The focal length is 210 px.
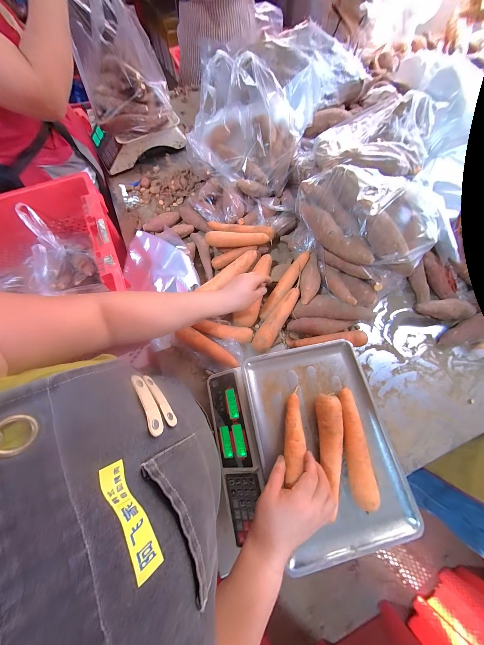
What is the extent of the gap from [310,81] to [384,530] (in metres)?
1.063

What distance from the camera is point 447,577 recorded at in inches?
37.57

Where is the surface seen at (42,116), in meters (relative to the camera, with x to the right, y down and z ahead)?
(-0.444, -0.458, 0.466)

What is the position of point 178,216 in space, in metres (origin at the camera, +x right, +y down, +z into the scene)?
(-0.203, -0.335, 0.664)

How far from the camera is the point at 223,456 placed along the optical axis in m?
0.431

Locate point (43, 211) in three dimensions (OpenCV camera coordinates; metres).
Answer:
(-0.542, -0.302, 0.571)

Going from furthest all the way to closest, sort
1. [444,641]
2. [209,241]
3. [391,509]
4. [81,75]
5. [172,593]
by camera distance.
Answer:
[444,641]
[81,75]
[209,241]
[391,509]
[172,593]

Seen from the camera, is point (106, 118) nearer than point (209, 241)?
No

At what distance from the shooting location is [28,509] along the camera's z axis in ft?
0.430

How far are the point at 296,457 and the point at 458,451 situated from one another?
0.505 meters

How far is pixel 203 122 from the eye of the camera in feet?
1.894

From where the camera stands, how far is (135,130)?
0.652 meters

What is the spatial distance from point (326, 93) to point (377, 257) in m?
0.701

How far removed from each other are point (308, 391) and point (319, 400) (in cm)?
3.9

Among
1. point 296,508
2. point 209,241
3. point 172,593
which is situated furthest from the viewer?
point 209,241

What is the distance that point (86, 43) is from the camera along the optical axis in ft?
1.887

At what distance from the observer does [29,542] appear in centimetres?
12.3

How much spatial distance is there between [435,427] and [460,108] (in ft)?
2.511

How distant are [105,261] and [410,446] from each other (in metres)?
0.799

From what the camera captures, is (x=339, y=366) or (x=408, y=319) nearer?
(x=339, y=366)

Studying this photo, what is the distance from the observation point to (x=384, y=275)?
47.3 cm

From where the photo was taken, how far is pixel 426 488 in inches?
22.82

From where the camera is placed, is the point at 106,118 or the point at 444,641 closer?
the point at 106,118
